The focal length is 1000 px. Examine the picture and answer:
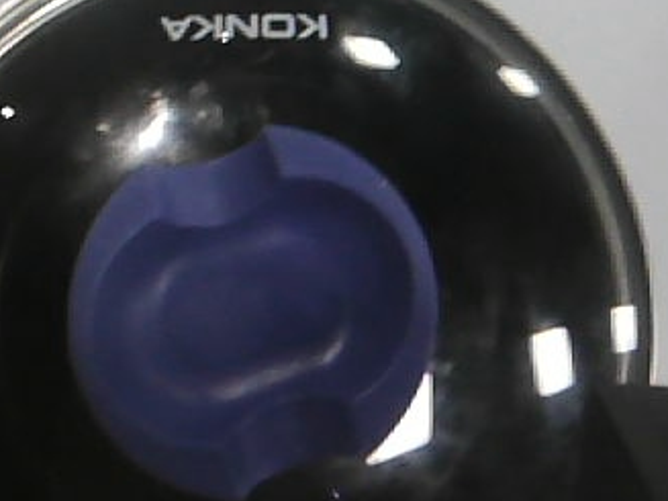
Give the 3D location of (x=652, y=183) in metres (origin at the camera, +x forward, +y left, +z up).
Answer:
(0.313, -0.097, 0.021)

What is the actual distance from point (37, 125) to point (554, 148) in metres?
0.11

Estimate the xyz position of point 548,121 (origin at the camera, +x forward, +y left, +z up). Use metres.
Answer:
(0.218, -0.046, 0.028)

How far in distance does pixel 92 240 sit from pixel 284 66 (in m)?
0.06

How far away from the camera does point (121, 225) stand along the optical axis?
16.3cm

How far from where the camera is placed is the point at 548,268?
0.22 metres

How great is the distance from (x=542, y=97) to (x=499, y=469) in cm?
7.9

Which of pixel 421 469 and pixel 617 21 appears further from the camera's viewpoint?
pixel 617 21

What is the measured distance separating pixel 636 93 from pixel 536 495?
151mm

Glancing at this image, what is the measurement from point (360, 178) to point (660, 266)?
172mm

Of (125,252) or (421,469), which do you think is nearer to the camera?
(125,252)

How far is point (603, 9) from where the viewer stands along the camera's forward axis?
1.038 feet

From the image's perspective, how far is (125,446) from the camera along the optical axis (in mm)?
161

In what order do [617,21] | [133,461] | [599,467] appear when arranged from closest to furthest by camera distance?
[599,467] < [133,461] < [617,21]

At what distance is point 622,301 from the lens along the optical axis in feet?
0.71

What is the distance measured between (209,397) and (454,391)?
6.3 cm

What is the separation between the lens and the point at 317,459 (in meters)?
0.17

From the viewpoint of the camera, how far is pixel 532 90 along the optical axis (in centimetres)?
21.8

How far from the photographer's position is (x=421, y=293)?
16.7 centimetres

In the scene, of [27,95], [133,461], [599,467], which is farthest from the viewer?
[27,95]

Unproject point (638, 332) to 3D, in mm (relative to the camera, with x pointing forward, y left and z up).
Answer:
(216, -64, -17)

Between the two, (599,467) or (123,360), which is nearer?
(599,467)

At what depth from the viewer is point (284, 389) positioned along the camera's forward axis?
0.555 feet
